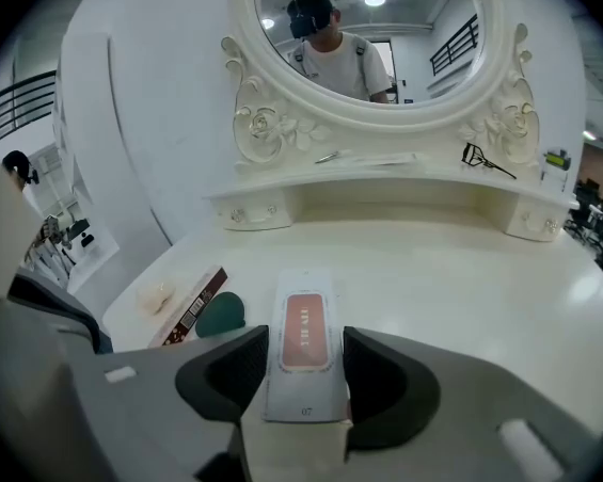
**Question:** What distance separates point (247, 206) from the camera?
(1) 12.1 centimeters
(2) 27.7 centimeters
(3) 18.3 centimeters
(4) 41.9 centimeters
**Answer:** (2) 27.7 centimeters

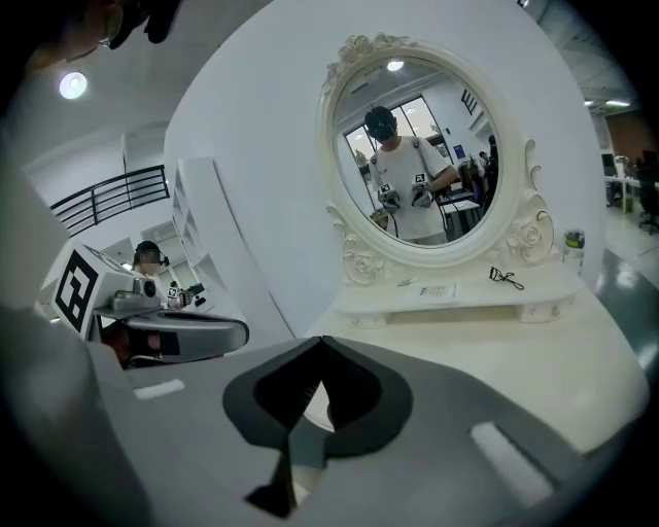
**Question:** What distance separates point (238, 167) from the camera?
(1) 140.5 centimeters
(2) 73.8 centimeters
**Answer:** (2) 73.8 centimeters

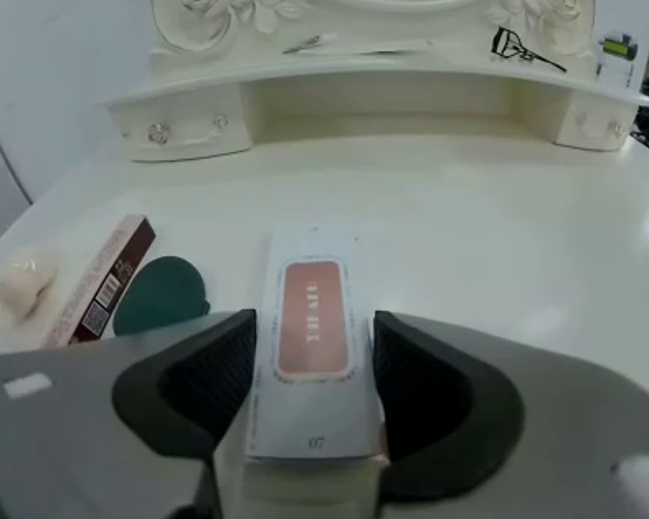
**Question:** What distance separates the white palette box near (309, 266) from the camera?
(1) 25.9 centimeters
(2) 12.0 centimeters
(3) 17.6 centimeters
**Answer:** (2) 12.0 centimeters

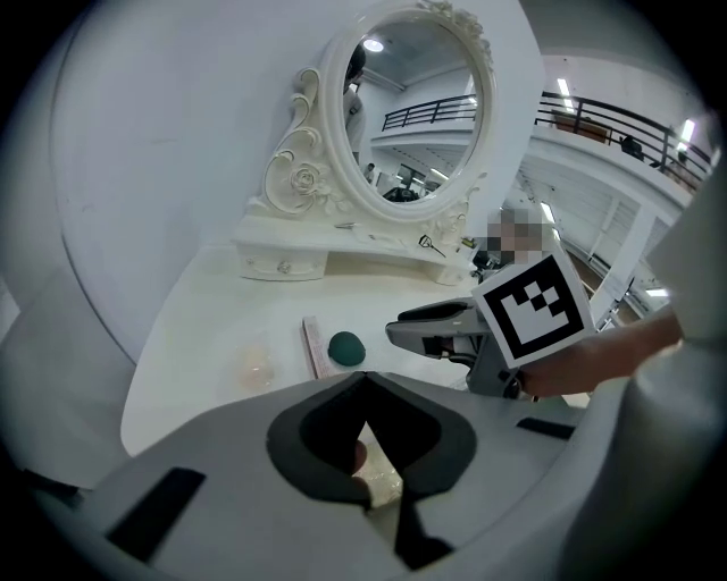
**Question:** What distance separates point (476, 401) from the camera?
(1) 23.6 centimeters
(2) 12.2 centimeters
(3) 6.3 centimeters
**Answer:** (3) 6.3 centimeters

